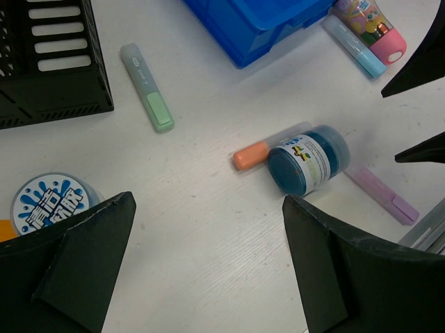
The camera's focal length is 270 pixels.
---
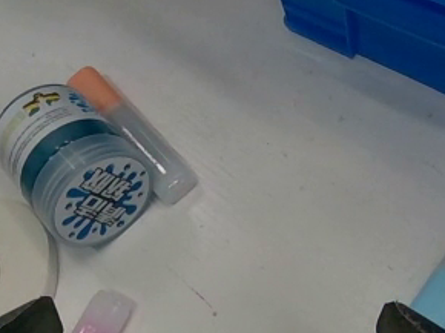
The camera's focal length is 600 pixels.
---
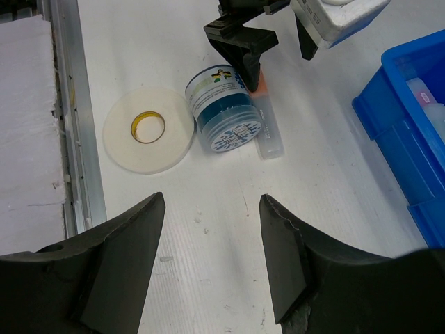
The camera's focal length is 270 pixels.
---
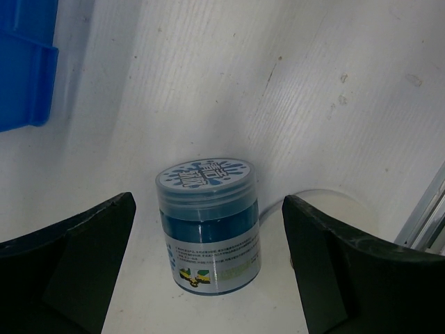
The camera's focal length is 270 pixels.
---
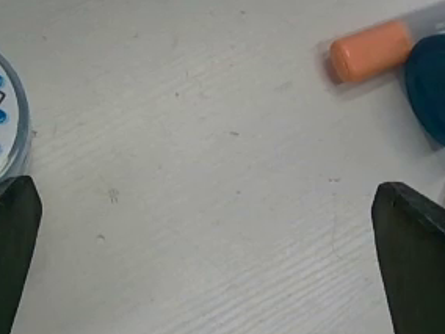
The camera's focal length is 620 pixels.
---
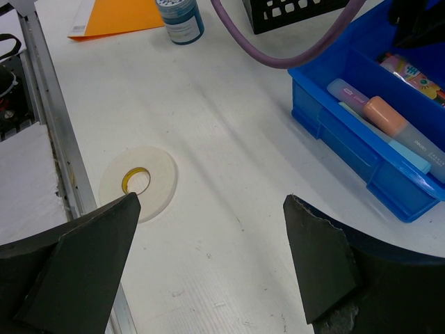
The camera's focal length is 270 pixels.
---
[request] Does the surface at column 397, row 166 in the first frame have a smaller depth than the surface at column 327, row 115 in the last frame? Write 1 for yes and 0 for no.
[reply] 0
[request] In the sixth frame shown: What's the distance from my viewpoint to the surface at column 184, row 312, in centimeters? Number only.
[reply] 28.8
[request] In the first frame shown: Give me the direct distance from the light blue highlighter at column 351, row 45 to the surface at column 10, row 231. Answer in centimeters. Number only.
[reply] 49.8
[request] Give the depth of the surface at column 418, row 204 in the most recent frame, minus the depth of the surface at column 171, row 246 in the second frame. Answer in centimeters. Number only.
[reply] -9.0
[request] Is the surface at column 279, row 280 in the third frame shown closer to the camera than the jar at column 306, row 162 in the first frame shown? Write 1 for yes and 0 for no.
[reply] 1
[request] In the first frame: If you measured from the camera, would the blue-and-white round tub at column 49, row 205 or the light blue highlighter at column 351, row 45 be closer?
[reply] blue-and-white round tub
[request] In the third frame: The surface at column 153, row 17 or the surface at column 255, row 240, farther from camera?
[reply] surface at column 153, row 17
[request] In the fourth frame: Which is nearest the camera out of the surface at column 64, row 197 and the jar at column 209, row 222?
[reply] jar at column 209, row 222
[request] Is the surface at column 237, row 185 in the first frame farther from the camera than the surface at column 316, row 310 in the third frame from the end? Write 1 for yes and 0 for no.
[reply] 1
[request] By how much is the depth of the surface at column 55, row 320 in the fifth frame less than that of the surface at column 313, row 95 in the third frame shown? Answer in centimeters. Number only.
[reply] 6.3
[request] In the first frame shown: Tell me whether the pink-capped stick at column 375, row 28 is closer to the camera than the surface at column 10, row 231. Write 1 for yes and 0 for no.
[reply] 0
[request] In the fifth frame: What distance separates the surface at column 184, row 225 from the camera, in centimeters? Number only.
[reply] 29.1
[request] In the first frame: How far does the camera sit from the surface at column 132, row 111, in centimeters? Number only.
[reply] 33.0
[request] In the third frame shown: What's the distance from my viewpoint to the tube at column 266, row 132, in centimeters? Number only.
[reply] 32.2
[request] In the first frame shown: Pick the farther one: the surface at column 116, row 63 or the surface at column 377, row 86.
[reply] surface at column 377, row 86
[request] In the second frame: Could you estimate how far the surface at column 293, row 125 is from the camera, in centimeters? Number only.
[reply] 35.3
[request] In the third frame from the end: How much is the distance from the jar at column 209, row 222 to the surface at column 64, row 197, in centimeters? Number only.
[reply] 12.8
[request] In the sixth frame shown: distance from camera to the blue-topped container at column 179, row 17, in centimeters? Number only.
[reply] 43.2
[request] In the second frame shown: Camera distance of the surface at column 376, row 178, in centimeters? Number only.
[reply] 32.0
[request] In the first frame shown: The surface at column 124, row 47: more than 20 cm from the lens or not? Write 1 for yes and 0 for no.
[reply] 1
